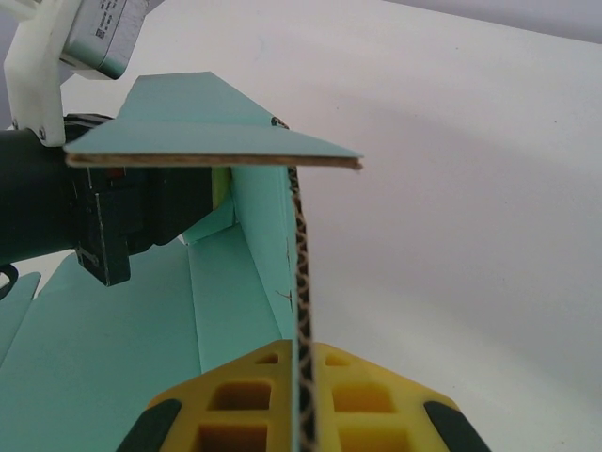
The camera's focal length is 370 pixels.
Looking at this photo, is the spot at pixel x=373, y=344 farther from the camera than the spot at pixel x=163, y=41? no
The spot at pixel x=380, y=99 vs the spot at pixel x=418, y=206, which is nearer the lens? spot at pixel x=418, y=206
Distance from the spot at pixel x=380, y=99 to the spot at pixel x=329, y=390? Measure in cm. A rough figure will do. 35
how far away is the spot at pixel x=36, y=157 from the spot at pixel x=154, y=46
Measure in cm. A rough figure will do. 46
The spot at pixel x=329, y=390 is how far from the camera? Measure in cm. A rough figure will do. 7
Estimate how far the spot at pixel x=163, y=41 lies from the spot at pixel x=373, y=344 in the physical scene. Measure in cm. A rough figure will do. 51
